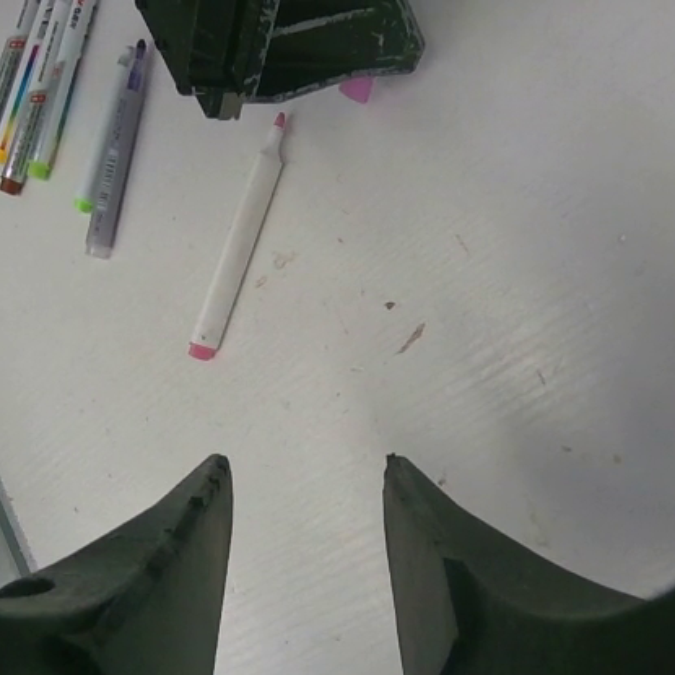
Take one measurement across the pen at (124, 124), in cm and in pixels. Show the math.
Physical size ≈ 10.4 cm
Endpoints: (97, 256), (142, 41)
Size in pixels = √((142 − 97)² + (256 − 41)²) = 220 px
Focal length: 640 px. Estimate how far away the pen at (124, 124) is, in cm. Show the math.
Distance from the camera = focal length × physical size ÷ size in pixels = 640 × 10.4 ÷ 220 = 30.3 cm
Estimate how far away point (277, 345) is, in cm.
27.4
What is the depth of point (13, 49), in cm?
33.2
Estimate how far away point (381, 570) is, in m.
0.25
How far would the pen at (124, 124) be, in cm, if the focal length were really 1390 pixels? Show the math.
Distance from the camera = focal length × physical size ÷ size in pixels = 1390 × 10.4 ÷ 220 = 65.7 cm
